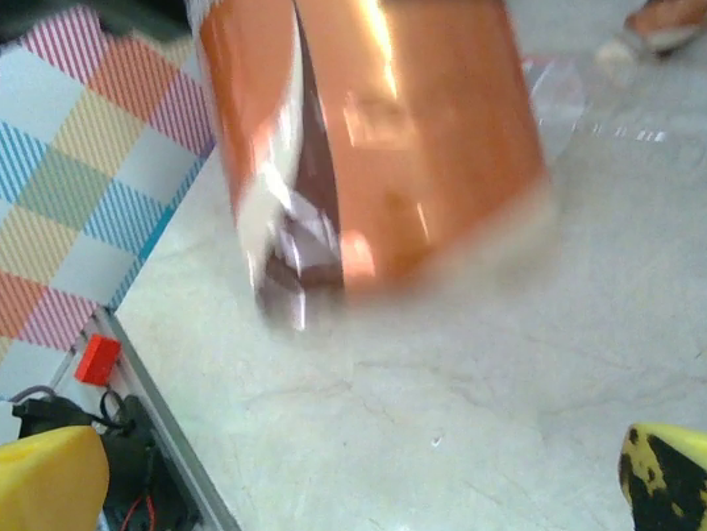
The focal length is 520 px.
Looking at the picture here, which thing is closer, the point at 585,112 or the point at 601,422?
the point at 601,422

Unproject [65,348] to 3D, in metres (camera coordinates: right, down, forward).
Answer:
(-0.422, 0.121, 0.753)

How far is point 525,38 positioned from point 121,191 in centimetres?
55.8

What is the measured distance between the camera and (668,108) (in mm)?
330

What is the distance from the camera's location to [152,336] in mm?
627

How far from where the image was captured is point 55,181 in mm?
661

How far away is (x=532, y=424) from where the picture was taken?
311 millimetres

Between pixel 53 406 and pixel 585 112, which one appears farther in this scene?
pixel 53 406

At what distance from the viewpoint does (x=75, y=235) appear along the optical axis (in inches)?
27.61

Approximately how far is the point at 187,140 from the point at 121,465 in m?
0.454

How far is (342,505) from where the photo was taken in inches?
14.70

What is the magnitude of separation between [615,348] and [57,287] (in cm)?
69.9

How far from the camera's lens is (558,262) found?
338 millimetres

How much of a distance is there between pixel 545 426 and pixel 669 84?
235mm

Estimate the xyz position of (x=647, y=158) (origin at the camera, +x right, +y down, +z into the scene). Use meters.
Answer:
(0.187, -0.068, 0.326)

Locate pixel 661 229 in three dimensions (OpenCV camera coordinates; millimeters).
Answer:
(183, -21, 305)

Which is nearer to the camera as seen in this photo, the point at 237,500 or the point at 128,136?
the point at 237,500

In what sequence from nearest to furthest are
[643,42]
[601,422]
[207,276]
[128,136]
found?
[601,422] → [643,42] → [207,276] → [128,136]

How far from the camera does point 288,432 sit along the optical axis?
0.431 m

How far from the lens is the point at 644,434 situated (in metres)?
0.086

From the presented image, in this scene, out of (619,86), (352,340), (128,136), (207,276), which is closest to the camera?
(619,86)

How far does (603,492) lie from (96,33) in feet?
2.295

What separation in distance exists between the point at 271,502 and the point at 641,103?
401 millimetres
